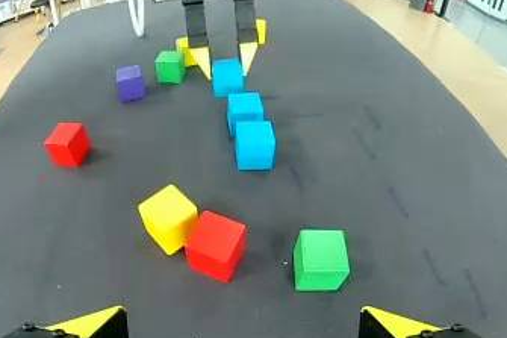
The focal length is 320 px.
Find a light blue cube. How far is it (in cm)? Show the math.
Location: (253, 135)
Edge pixels: (255, 122), (255, 170)
Apparent span = 170 - 122 = 48 px
Real span ≈ 4.1 cm
Distance from the camera = focal length × real span / apparent span = 320 × 4.1 / 48 = 27.3 cm
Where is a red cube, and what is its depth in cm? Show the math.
Location: (217, 241)
Edge pixels: (204, 273), (226, 218)
Apparent span = √((226 - 204)² + (273 - 218)²) = 59 px
Real span ≈ 3.9 cm
Distance from the camera = focal length × real span / apparent span = 320 × 3.9 / 59 = 21.2 cm
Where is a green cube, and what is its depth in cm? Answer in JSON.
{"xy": [321, 259], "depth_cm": 19.0}
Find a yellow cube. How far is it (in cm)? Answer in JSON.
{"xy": [170, 217], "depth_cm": 20.2}
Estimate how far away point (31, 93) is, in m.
0.355
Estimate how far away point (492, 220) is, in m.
0.253
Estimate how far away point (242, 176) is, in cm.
27.0
